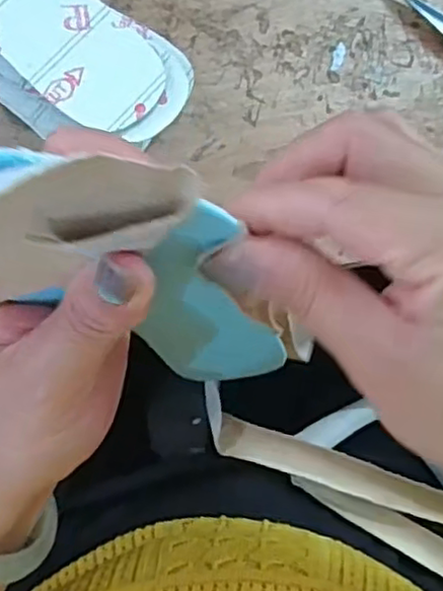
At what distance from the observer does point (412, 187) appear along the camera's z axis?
0.626 feet

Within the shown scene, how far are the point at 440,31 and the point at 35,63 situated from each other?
23.1cm

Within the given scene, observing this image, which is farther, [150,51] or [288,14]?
[288,14]

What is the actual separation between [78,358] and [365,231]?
0.298 feet

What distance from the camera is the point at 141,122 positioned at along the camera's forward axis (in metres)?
0.30

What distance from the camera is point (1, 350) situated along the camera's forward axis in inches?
7.98

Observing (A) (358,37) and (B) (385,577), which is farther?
(A) (358,37)

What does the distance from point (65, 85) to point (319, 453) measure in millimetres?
264

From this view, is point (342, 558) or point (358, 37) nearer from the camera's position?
point (342, 558)

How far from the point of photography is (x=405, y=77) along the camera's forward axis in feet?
1.22

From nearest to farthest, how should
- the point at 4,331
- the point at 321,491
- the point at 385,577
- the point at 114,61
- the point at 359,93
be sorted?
the point at 4,331 → the point at 114,61 → the point at 385,577 → the point at 359,93 → the point at 321,491

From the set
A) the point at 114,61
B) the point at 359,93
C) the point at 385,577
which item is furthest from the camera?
the point at 359,93

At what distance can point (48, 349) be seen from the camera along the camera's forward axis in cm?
19.7

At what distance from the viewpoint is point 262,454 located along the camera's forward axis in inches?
16.50

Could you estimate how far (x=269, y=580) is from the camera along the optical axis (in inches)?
12.01

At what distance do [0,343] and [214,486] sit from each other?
246mm

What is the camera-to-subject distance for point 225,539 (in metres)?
0.33

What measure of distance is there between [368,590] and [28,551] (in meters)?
0.15

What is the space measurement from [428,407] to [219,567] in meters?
0.17

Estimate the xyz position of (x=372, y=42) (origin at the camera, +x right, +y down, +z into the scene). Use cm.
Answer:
(8.8, -14.8, 37.7)

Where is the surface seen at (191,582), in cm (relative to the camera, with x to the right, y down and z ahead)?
(-1.4, 12.8, 30.6)

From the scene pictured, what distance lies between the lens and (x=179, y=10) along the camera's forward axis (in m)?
0.38

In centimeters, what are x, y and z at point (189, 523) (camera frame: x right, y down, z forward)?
(-1.8, 12.1, 36.3)
